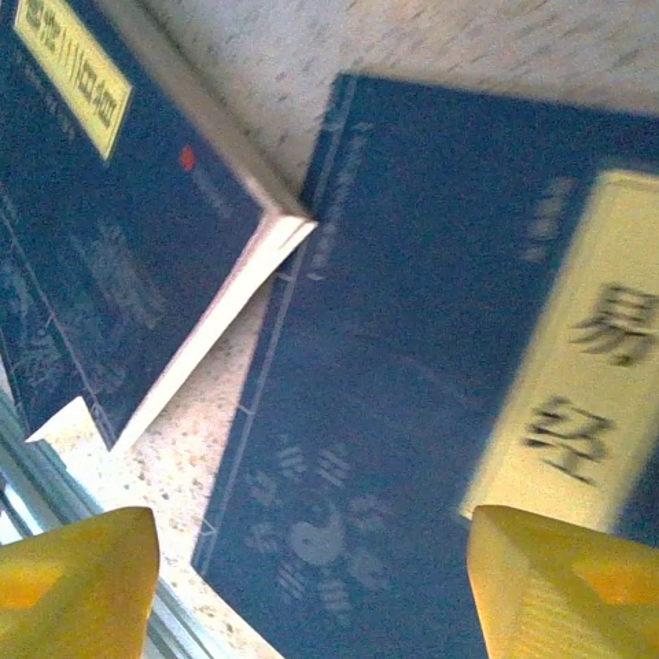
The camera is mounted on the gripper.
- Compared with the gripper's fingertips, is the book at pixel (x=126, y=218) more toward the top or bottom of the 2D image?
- top
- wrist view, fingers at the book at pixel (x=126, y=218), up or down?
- up
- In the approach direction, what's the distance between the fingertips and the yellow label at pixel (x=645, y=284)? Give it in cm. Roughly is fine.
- 4 centimetres
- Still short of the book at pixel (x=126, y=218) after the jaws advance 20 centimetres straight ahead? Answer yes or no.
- no
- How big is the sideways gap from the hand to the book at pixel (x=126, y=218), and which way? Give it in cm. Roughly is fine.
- 7 centimetres left
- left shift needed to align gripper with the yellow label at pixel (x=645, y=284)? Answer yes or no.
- no
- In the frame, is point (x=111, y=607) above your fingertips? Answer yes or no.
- no
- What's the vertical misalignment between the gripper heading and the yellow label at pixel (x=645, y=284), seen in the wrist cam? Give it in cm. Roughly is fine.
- 3 centimetres up
